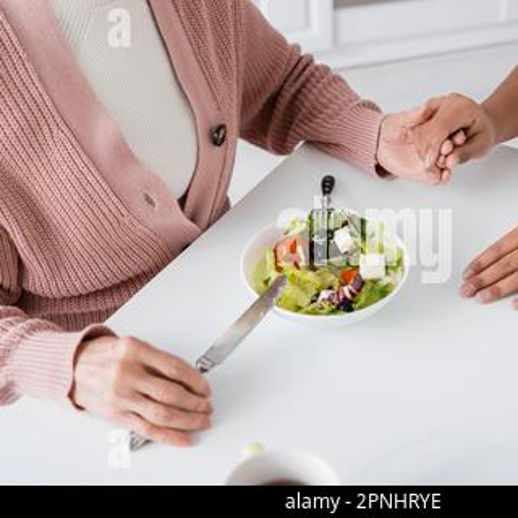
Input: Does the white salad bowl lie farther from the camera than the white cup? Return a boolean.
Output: True
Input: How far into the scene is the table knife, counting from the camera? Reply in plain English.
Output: Maybe 110.6 cm.
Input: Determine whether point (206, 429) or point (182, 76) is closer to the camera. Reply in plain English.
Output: It's point (206, 429).
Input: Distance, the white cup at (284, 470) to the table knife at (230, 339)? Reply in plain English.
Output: Looks like 19.2 cm.
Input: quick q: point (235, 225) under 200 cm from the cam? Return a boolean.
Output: True
